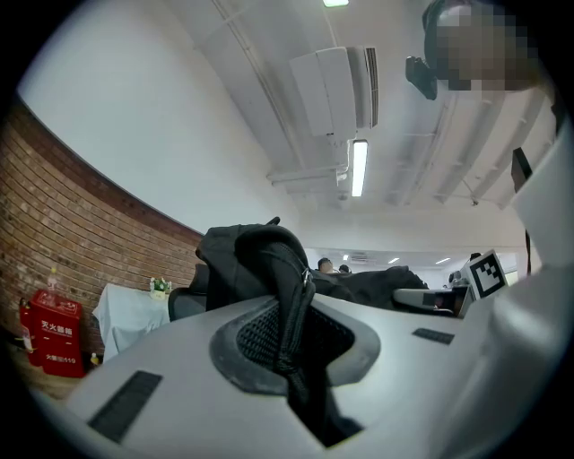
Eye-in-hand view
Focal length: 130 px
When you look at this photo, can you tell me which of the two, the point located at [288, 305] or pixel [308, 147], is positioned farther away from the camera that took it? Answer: pixel [308, 147]
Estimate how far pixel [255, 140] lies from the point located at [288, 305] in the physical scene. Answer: 2.20 metres
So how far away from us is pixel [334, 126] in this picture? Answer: 1.19 metres
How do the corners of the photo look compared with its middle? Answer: The corners are dark or black, while the middle is brightly lit.
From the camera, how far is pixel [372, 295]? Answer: 0.21 metres
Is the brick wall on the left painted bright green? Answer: No, it is brown.
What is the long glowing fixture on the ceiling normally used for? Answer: It is used to light up the room.
